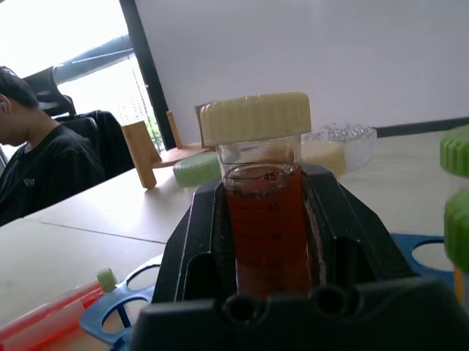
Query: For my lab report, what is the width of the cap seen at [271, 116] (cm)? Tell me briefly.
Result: 1.2 cm or so.
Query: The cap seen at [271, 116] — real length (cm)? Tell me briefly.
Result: Around 3.2 cm long.
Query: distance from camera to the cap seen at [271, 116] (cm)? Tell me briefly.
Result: Somewhere near 7.7 cm.
